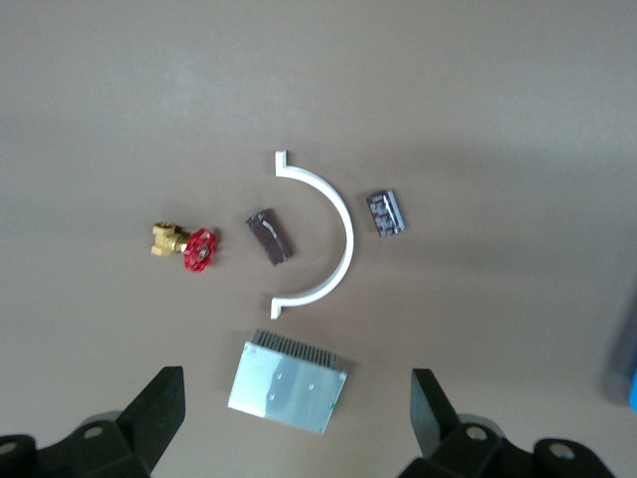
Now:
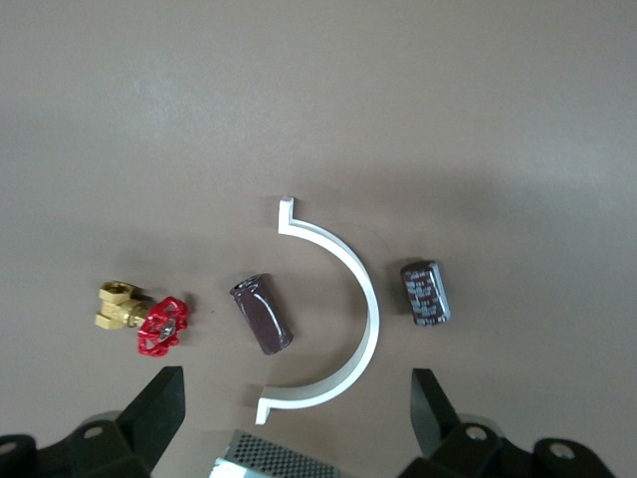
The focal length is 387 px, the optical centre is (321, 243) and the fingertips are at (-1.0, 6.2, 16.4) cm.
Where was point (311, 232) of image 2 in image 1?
[300, 174]
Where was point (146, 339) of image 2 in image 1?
[190, 256]
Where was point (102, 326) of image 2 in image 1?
[156, 254]
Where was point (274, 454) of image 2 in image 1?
[286, 343]
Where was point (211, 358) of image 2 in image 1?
[235, 274]
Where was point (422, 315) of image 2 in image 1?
[383, 228]
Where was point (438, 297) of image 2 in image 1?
[393, 214]
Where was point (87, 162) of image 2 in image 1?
[135, 136]
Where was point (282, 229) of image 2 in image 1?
[278, 173]
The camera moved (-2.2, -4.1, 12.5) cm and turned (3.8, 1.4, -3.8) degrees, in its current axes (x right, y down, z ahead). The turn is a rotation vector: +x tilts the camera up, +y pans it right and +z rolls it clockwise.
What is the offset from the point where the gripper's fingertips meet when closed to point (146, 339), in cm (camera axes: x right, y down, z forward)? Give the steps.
Match in image 1: (190, 256)
Lens distortion: small
Corrected for the turn = (190, 256) rotated by (-3.8, -1.4, 3.8) degrees = (177, 273)
Disparity in y = 273 - 339 = -66 px
Pixels from centre = 273 - 243 = 30 px
Depth = (focal length * move down - pixels from centre * move ahead) / disparity = (387 * (-4.1) - 30 * 12.5) / (-66) = (-1586.7 - 375) / (-66) = -1961.7 / (-66) = 29.7 cm
Right of the camera = (x - centre x) * depth / focal length = (146 - 321) * 29.7 / 387 = -13.4 cm
Down from the camera = (y - centre y) * depth / focal length = (339 - 243) * 29.7 / 387 = 7.4 cm
Offset = (right, down, depth) - fingertips = (-13.4, 7.4, 29.7) - (-1.0, 6.2, 16.4) = (-12.4, 1.2, 13.3) cm
Is that point where the fingertips would close? no
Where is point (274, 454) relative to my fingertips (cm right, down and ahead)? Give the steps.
Match in image 1: (286, 343)
Lens distortion: small
Corrected for the turn = (286, 343) rotated by (-3.8, -1.4, 3.8) degrees = (268, 368)
Disparity in y = 368 - 454 = -86 px
Pixels from centre = 368 - 243 = 125 px
Depth = (focal length * move down - pixels from centre * move ahead) / disparity = (387 * (-4.1) - 125 * 12.5) / (-86) = (-1586.7 - 1562.5) / (-86) = -3149.2 / (-86) = 36.6 cm
Right of the camera: about -4.5 cm
Down from the camera: about 20.2 cm
Offset = (right, down, depth) - fingertips = (-4.5, 20.2, 36.6) - (-1.0, 6.2, 16.4) = (-3.5, 14.0, 20.2) cm
Is that point where the fingertips would close? no
